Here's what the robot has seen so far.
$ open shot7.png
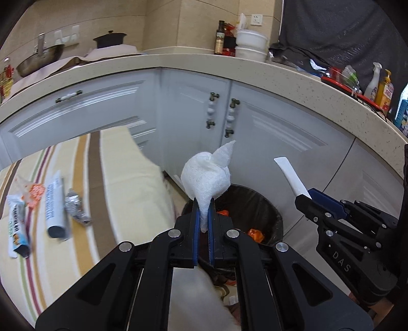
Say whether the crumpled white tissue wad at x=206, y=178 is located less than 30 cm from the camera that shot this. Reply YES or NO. YES
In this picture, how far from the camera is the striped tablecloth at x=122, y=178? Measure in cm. 21.9 cm
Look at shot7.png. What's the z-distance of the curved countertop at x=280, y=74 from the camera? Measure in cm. 25.3 cm
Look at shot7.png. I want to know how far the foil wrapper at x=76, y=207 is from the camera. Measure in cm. 14.4 cm
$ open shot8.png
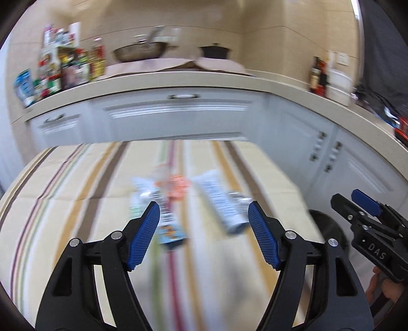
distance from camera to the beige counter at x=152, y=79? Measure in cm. 49.8 cm
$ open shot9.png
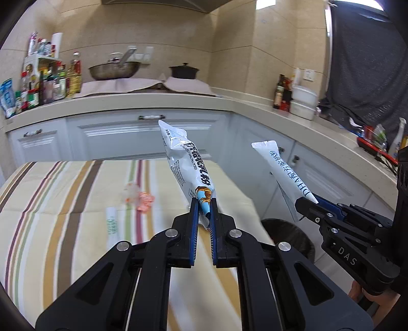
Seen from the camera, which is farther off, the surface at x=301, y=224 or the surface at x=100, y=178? the surface at x=301, y=224
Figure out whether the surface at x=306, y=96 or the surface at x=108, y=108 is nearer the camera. the surface at x=108, y=108
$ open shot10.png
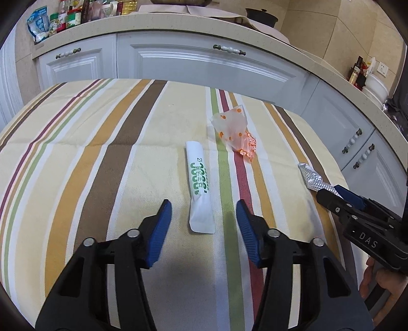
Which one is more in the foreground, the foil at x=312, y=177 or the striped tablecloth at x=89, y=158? the striped tablecloth
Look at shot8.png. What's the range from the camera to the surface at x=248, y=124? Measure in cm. 75.4 cm
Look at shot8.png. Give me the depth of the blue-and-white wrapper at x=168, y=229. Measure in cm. 17.0 cm
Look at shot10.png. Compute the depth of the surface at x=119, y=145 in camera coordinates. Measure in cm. 16.2 cm
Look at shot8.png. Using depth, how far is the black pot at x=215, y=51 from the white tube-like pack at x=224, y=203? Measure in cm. 85.8 cm
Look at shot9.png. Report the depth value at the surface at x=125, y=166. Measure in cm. 41.0 cm
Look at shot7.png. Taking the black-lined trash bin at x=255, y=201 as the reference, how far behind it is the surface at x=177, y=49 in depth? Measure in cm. 17.5 cm
